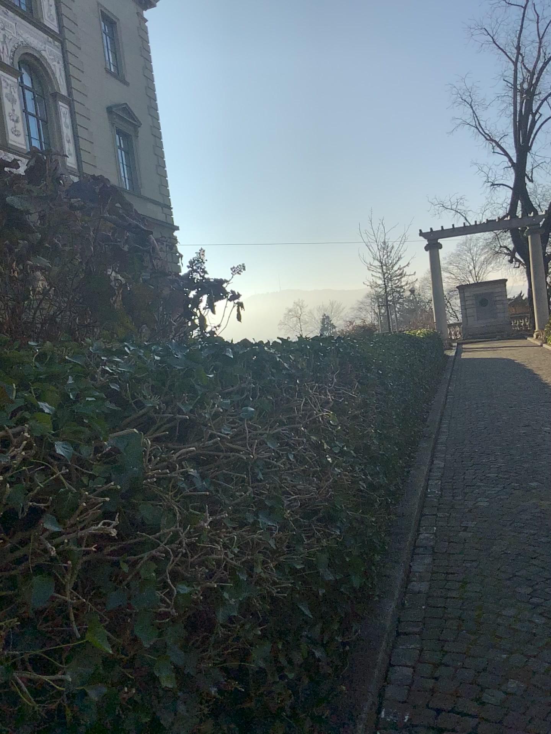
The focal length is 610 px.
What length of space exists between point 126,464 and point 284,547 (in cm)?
89

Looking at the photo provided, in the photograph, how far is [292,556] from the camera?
6.93 ft

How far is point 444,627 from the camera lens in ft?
10.0

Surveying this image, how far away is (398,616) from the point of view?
127 inches

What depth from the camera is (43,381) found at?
1.37 metres

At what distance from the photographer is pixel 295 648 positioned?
6.23ft

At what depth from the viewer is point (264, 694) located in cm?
171

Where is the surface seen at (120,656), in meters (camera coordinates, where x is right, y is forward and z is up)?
(-0.29, 1.16, -0.57)

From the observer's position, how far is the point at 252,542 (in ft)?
6.12

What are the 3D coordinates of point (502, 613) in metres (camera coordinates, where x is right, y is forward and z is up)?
(1.17, 3.13, -1.31)

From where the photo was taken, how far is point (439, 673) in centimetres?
269

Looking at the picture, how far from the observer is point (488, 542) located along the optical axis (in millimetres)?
4078

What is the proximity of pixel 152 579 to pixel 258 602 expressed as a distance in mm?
397

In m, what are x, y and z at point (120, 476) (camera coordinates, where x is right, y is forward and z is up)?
(-0.35, 1.39, -0.27)

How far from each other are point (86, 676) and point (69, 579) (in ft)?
0.54
